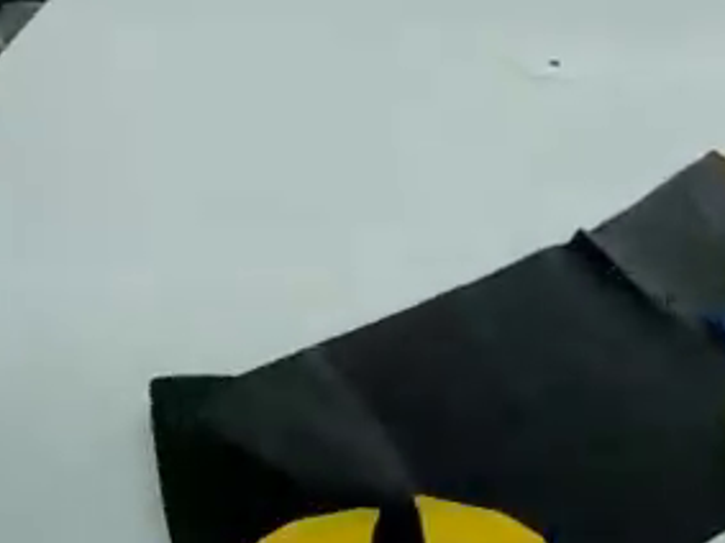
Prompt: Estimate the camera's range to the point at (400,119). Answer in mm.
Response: Maybe 312 mm.

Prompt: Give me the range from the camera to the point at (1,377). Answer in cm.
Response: Around 19.3 cm.

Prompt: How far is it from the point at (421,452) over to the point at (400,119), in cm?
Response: My estimate is 20.4 cm.

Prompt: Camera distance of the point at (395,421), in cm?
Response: About 18.2 cm from the camera.

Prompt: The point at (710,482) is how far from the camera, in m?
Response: The camera is 0.156 m from the point at (710,482).

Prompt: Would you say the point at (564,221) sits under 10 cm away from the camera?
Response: no

